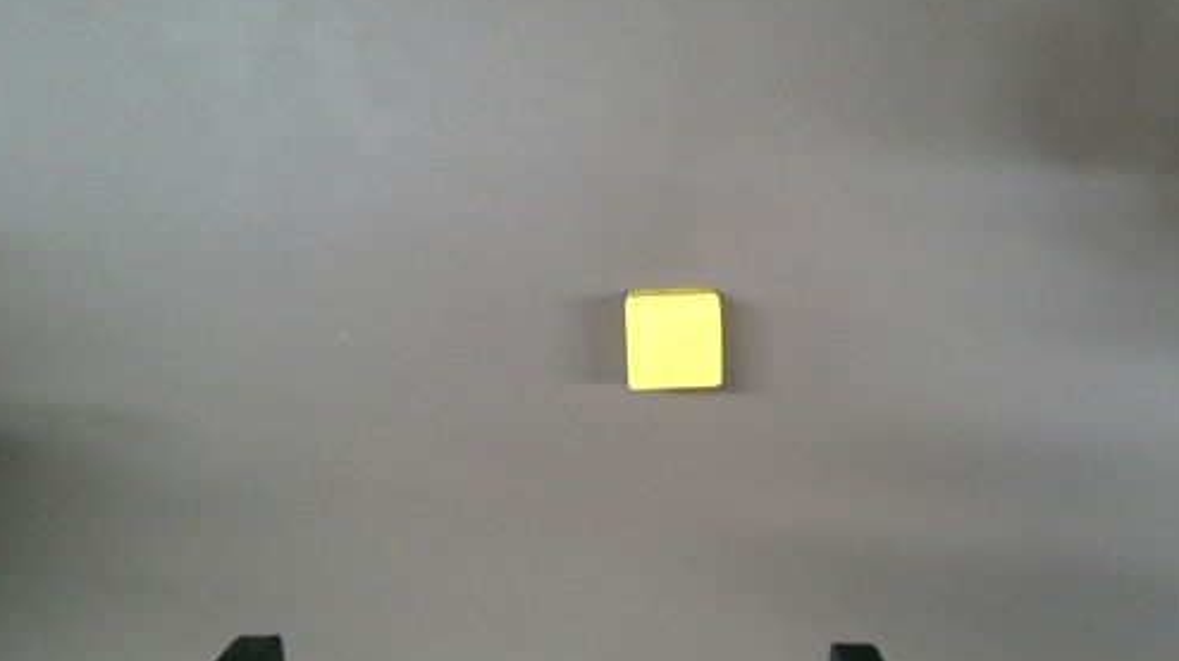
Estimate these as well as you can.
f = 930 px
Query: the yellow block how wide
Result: 4.9 centimeters
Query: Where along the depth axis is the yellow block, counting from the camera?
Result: 49.0 centimeters
